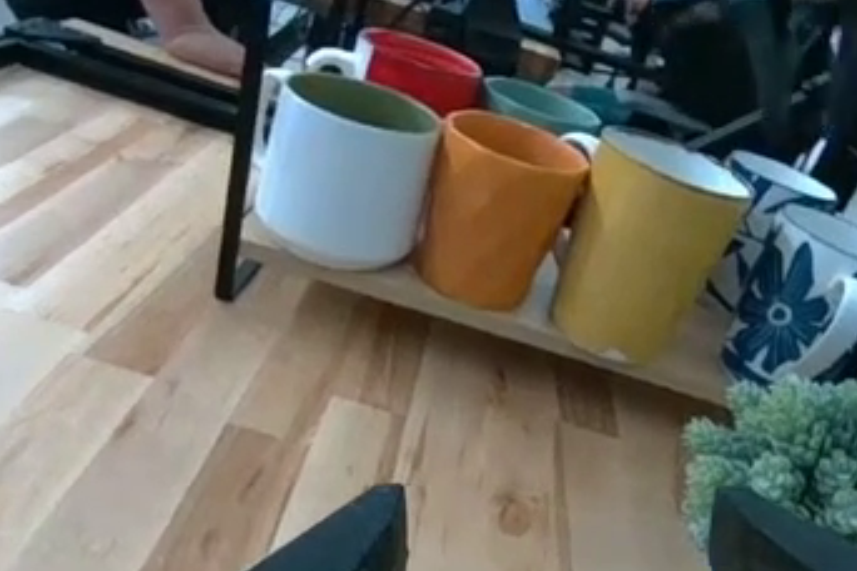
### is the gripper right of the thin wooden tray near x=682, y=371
Nope

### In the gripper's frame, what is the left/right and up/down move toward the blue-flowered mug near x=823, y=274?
Right by 7.1 inches; down by 1.8 inches

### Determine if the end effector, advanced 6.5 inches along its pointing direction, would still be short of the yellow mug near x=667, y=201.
Yep

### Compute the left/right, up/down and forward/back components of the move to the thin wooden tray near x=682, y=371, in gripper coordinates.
Right by 4.3 inches; down by 4.6 inches; forward by 15.7 inches

